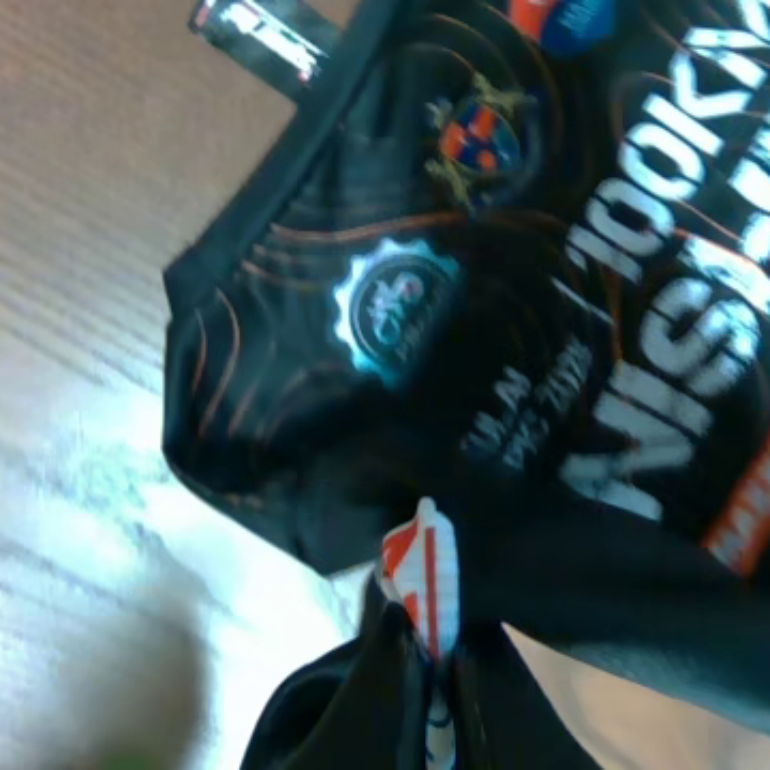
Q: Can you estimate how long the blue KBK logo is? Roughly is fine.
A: 2 inches
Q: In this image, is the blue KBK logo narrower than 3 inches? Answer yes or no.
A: Yes
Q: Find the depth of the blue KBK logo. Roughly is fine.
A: 11 inches
